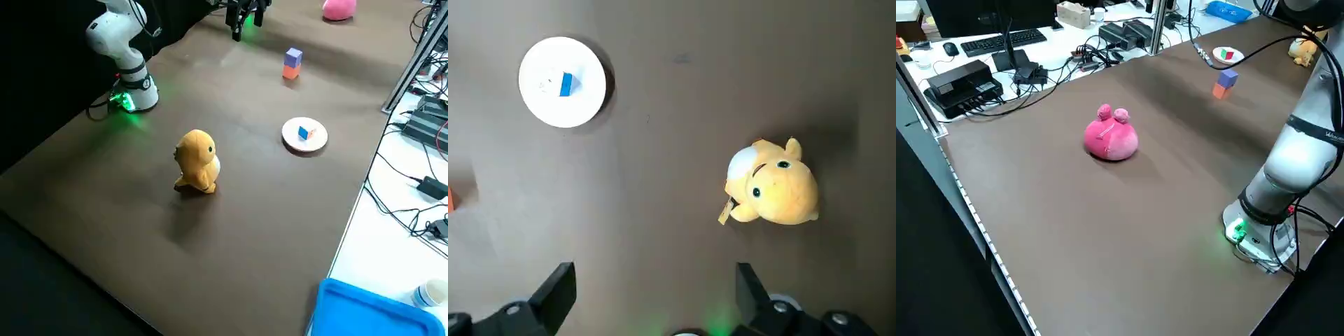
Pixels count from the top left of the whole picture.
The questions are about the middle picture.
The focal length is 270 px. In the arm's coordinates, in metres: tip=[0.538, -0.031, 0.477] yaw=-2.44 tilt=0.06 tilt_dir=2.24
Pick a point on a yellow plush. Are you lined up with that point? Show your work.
Yellow plush: pixel (773, 184)
Going straight down, the gripper lands at: (669, 157)
Error right in the picture ≈ 0.160 m
Error up in the picture ≈ -0.016 m
Picture right, in the arm's axes = (cos(yaw), sin(yaw)) = (cos(-2.44), sin(-2.44)) = (-0.764, -0.645)
Picture up, in the arm's axes = (-sin(yaw), cos(yaw)) = (0.645, -0.764)
Move = error right * picture right + error up * picture up = 0.160 * (-0.764, -0.645) + (-0.016) * (0.645, -0.764) = (-0.133, -0.091) m
New position = tip + move = (0.538, -0.031) + (-0.133, -0.091) = (0.405, -0.122) m
Distance to move = sqrt((-0.133)^2 + (-0.091)^2) = 0.161 m
Lined up (within 0.02 m)? 0.161 >= 0.02, so no
